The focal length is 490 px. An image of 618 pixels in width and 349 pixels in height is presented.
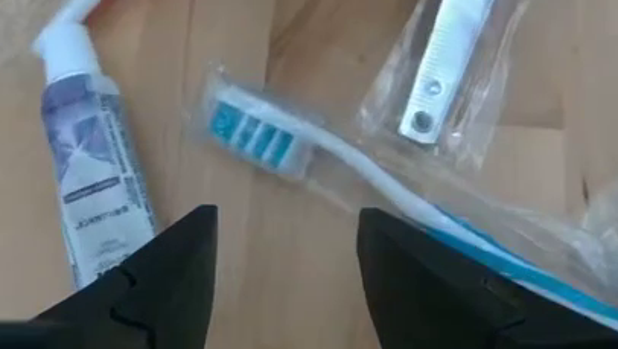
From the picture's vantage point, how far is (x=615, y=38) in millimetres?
161

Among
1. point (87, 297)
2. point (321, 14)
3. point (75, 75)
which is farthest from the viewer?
point (321, 14)

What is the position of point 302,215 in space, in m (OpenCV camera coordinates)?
(-0.003, 0.012, 0.153)

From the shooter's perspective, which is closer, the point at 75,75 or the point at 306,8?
the point at 75,75

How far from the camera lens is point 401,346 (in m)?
0.089

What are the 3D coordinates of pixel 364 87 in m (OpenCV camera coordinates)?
(0.017, -0.028, 0.160)

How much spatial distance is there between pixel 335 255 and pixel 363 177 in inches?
0.96

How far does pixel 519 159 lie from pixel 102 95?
0.128 meters

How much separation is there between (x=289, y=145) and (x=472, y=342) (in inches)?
3.54

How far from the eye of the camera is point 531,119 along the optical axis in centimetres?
15.7

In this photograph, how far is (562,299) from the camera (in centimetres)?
13.8

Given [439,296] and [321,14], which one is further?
[321,14]

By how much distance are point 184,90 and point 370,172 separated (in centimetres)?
6.6

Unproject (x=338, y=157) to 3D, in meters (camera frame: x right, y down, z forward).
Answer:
(0.008, -0.005, 0.154)

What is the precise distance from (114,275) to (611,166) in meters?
0.143

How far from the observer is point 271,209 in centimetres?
15.4

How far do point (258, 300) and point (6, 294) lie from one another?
0.265 feet

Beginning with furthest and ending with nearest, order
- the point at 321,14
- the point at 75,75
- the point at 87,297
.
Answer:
the point at 321,14
the point at 75,75
the point at 87,297

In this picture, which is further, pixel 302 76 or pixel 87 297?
pixel 302 76

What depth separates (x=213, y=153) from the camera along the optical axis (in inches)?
6.20

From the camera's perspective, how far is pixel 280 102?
0.507 ft

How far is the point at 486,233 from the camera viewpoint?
0.144 m

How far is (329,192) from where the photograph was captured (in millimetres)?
154
